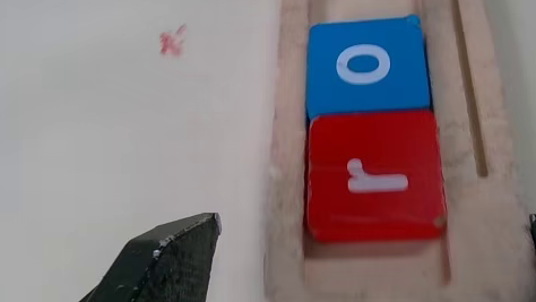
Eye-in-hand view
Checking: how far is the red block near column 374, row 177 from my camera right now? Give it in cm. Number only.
10.3

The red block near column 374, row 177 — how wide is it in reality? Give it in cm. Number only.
3.0

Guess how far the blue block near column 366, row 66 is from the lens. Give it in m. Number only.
0.117

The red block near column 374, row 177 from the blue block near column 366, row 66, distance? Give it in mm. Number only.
33

